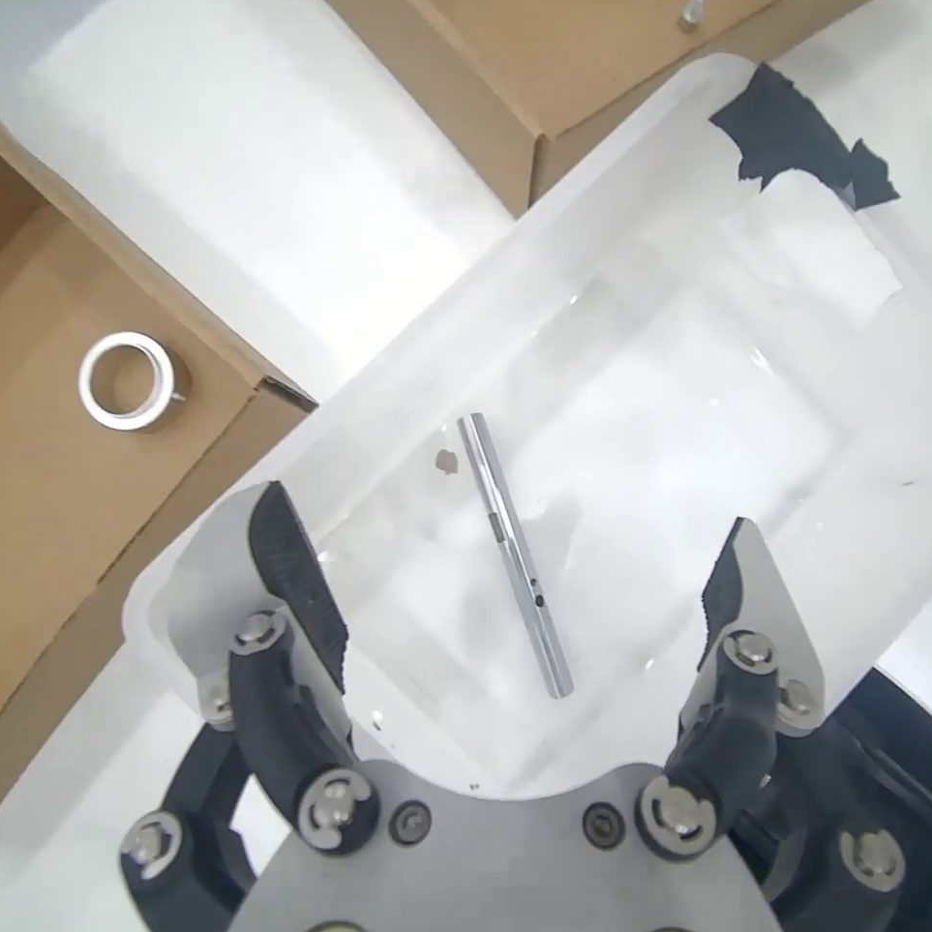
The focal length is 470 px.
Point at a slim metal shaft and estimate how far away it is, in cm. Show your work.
Location: (512, 554)
Edges: (468, 415), (564, 697)
Span in the image = √((564 − 468)² + (697 − 415)²) = 298 px
Real span ≈ 15.6 cm
Depth = focal length × real span / span in the image = 470 × 15.6 / 298 = 24.6 cm
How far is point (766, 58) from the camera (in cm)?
26.7
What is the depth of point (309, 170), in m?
0.250
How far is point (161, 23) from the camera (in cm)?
24.7
